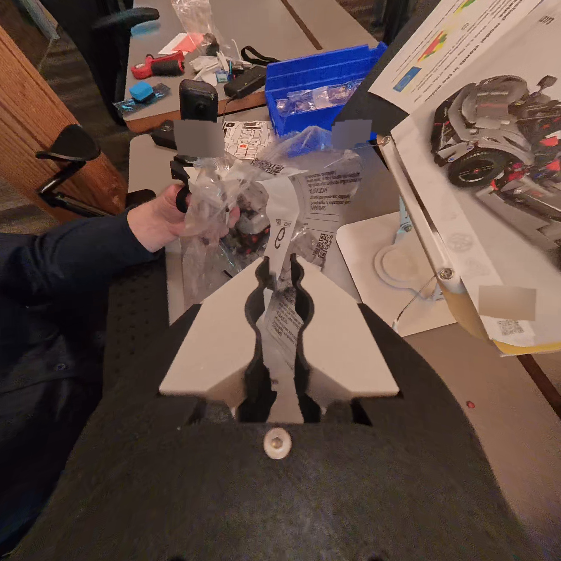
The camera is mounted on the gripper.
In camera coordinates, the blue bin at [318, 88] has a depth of 23.8 inches.
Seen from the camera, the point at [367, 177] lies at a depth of 20.3 inches.
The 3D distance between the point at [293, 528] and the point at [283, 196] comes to 5.8 inches.
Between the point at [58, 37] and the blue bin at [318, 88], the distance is 177.2 inches.
